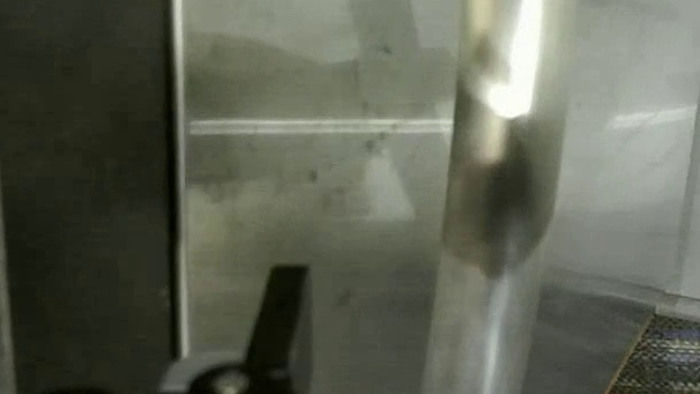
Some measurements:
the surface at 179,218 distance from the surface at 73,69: 41 millimetres
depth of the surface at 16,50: 135 millimetres
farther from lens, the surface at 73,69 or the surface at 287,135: the surface at 287,135
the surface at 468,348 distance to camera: 187 millimetres
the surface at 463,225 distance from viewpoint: 182 millimetres
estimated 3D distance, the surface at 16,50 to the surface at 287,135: 77 millimetres
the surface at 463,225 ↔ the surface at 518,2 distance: 48 millimetres
